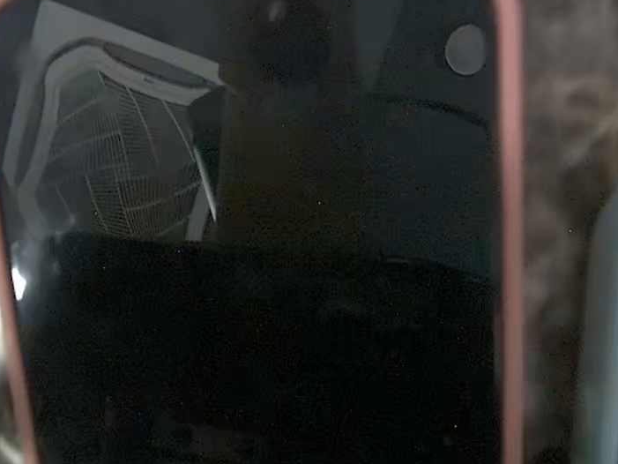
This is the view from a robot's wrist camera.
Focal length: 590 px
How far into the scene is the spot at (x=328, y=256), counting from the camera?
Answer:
8.7 cm
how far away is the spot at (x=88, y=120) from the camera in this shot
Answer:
8.1 cm
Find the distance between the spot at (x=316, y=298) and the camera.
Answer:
8.9 cm
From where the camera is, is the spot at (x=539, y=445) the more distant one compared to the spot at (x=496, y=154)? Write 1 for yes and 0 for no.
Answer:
1
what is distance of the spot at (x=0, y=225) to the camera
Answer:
8.6 cm
